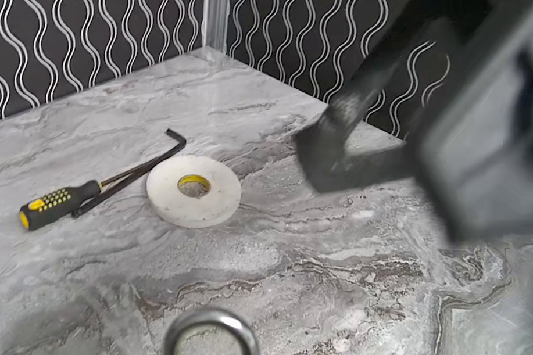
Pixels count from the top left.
After the yellow-black screwdriver near (70,200) and the white tape roll near (190,183) trade places, the yellow-black screwdriver near (70,200) ends up on which side of where it started in the image, left or right?
right

The arm must reach the white tape roll near (190,183), starting from the yellow-black screwdriver near (70,200); which direction across the image is that, right or left?
right

